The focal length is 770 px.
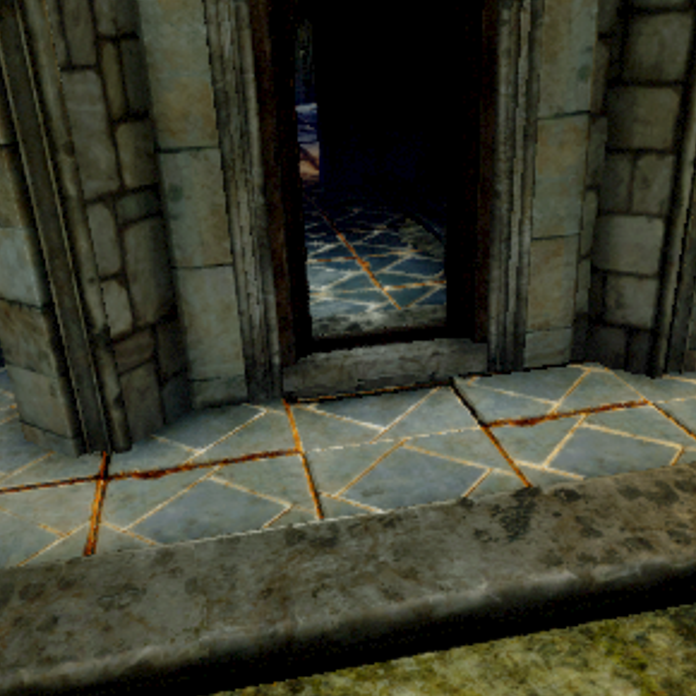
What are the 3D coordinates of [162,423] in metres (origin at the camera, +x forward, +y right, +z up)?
(4.71, -1.14, -0.48)

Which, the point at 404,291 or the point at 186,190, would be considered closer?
the point at 186,190

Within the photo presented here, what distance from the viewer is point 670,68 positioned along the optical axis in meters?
4.50

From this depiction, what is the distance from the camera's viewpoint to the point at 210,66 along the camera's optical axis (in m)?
4.22

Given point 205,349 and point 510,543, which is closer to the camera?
point 510,543

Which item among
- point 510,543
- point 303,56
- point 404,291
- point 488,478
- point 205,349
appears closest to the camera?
point 510,543

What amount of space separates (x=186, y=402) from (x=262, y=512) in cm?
128

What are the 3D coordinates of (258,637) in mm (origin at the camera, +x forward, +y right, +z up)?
(2845, -340, -1106)

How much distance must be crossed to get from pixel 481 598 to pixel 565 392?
222cm

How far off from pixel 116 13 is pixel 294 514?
105 inches

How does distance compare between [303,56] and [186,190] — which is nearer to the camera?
[186,190]

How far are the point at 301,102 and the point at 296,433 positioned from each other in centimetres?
2198

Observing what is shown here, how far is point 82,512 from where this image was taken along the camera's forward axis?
390 centimetres

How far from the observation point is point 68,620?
9.74ft

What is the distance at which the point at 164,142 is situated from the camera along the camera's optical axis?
4301 mm

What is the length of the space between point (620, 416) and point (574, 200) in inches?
54.5

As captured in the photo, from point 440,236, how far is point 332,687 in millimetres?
6066

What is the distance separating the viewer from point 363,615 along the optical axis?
2.92 meters

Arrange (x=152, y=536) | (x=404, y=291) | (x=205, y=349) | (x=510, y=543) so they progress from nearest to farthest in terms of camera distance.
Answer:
(x=510, y=543) < (x=152, y=536) < (x=205, y=349) < (x=404, y=291)

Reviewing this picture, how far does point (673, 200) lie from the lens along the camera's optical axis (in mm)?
4704

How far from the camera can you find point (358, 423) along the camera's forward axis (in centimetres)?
472

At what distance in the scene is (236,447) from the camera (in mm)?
4436

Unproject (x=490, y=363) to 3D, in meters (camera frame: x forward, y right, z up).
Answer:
(5.22, 0.98, -0.13)
